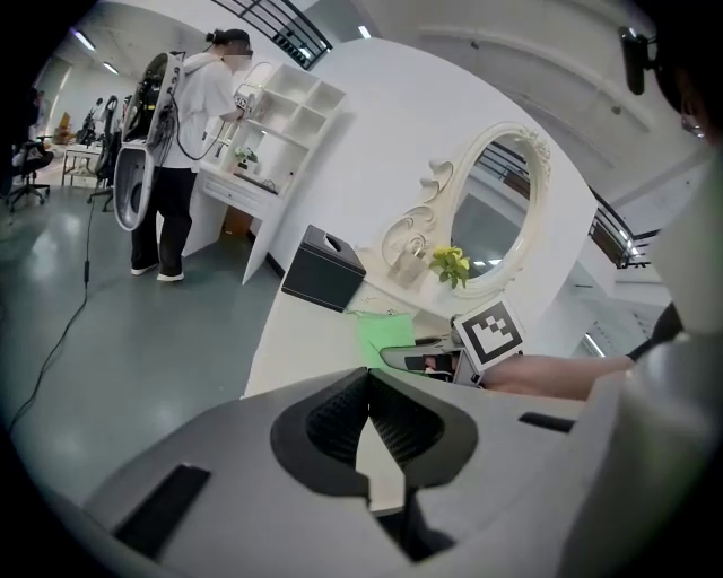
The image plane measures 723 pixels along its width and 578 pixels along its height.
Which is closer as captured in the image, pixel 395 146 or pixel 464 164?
pixel 464 164

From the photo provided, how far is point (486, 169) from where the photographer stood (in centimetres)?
248.0

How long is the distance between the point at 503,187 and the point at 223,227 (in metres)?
4.219

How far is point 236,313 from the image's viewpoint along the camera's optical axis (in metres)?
1.031

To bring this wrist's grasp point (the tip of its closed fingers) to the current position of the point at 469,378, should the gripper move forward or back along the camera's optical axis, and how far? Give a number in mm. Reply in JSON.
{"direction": "forward", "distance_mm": 47}

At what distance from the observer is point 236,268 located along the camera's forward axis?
1380 millimetres

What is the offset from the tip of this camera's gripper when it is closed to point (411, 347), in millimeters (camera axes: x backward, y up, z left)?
(-124, -36, -62)

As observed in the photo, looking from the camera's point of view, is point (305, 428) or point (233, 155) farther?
point (233, 155)

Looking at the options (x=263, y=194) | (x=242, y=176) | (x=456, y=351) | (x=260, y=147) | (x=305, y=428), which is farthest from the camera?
(x=260, y=147)

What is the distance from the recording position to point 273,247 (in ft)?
5.499

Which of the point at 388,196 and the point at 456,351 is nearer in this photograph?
the point at 456,351

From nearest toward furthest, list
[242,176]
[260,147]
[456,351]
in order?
[456,351], [242,176], [260,147]

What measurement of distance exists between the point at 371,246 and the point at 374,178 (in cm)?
113.9

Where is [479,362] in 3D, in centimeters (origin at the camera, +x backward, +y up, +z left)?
(-15.1, -8.2, -12.3)

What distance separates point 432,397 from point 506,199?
11.825 feet

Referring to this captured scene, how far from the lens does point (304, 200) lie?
58.66 inches

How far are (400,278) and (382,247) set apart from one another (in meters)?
0.093

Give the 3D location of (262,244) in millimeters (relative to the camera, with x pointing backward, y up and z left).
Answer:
(-1344, 361, 879)

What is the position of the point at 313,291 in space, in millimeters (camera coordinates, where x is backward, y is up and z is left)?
(-291, -11, 87)

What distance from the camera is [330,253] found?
0.906 feet

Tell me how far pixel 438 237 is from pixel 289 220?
1.564m

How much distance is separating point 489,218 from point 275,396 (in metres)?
3.585

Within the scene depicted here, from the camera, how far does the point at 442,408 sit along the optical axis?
0.055 metres

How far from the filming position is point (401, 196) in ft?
3.901

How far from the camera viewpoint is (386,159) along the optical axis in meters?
1.198

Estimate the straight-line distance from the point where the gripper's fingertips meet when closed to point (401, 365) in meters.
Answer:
0.132

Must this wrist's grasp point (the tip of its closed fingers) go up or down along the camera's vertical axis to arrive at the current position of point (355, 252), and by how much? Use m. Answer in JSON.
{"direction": "up", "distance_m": 0.136}
